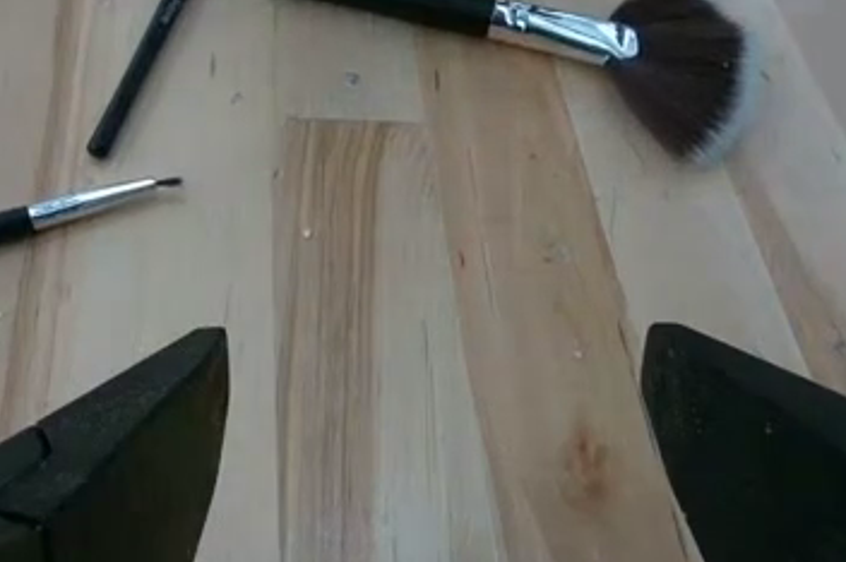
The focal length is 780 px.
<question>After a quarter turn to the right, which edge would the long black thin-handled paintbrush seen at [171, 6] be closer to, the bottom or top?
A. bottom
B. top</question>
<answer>B.</answer>
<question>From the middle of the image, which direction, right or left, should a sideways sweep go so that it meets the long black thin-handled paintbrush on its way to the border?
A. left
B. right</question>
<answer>A.</answer>
